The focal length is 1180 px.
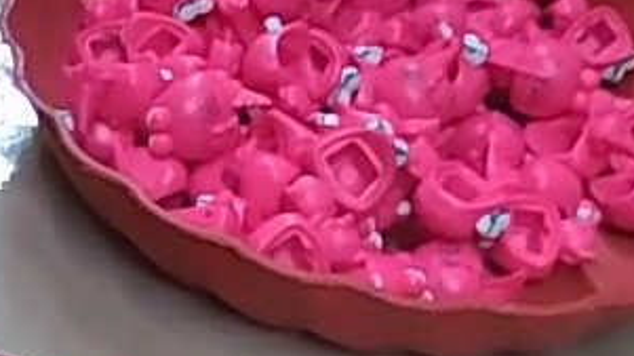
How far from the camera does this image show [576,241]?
37.8cm

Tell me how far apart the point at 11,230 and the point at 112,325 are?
4.8cm

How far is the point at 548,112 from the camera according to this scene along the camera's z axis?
0.419m

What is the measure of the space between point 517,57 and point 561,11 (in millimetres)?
52

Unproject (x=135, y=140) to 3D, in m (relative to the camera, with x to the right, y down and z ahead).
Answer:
(-0.055, -0.012, 0.361)

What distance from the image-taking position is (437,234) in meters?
0.358

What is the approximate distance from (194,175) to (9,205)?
0.196 ft

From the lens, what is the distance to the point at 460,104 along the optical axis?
40.5 cm

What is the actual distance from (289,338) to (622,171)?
0.144 meters

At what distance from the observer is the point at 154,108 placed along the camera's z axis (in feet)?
1.126

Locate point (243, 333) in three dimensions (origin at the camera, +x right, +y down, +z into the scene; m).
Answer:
(-0.021, 0.044, 0.333)

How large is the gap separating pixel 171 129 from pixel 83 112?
1.23 inches

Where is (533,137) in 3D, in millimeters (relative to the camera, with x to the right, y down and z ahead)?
(73, -14, 419)

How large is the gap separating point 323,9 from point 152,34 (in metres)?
0.066

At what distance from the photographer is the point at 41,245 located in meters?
0.350

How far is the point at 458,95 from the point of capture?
1.324 feet

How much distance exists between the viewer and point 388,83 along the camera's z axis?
394 millimetres

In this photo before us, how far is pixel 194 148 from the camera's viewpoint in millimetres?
353
